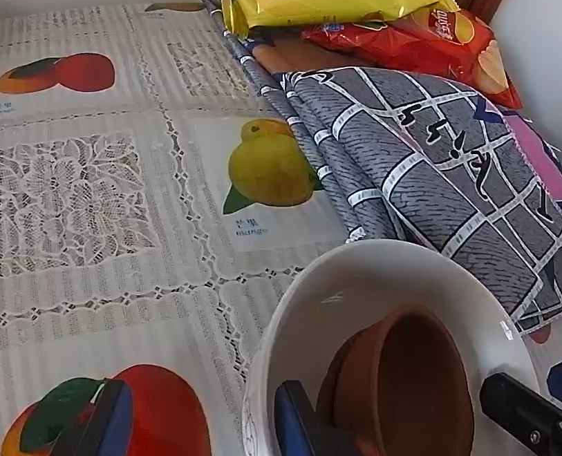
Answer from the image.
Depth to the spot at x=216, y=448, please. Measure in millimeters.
147 millimeters.
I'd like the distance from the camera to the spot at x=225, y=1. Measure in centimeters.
30 centimeters.
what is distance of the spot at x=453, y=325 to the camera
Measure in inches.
6 inches.
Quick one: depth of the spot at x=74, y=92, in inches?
10 inches.
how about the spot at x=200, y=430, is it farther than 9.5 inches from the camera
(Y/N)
N.
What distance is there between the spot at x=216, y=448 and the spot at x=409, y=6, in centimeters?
32 centimeters.
